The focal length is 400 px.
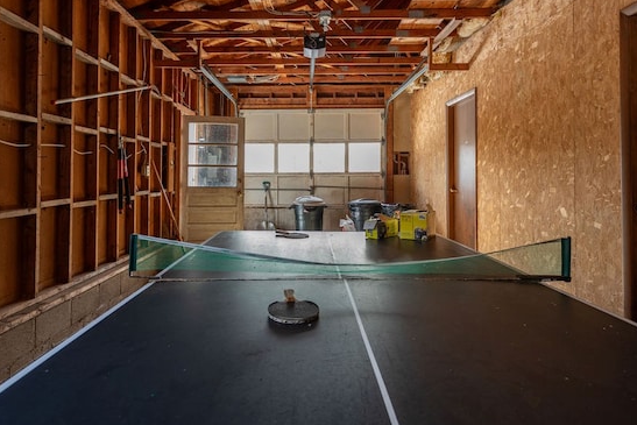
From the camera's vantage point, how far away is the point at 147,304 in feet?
4.73

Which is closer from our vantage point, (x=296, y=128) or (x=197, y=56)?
(x=197, y=56)

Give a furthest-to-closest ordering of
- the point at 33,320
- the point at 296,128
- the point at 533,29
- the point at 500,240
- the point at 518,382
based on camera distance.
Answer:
the point at 296,128
the point at 500,240
the point at 533,29
the point at 33,320
the point at 518,382

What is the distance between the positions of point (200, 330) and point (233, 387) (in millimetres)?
390

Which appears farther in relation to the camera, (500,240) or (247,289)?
(500,240)

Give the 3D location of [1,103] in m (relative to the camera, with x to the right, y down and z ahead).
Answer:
(-2.07, -0.71, 2.57)

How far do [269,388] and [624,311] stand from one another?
281cm

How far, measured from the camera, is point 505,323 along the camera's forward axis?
1.25 m

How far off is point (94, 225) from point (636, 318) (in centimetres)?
429

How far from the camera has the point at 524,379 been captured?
89 centimetres

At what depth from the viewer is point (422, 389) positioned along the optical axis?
0.85 meters

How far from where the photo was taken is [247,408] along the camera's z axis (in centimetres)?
77

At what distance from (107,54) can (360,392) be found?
4.16m

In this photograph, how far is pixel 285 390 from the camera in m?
0.84

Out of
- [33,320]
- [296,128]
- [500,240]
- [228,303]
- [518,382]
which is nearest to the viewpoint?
[518,382]

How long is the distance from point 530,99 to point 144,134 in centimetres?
410

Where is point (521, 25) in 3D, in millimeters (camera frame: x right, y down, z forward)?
(1924, -1781, 3812)

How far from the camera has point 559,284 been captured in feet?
10.7

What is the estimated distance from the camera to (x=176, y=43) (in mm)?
5289

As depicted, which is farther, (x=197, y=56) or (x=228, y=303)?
(x=197, y=56)

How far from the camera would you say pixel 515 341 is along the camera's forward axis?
1.10 metres

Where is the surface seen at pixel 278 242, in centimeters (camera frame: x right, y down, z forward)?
(-30, 23, 296)

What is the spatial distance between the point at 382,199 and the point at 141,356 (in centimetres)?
750
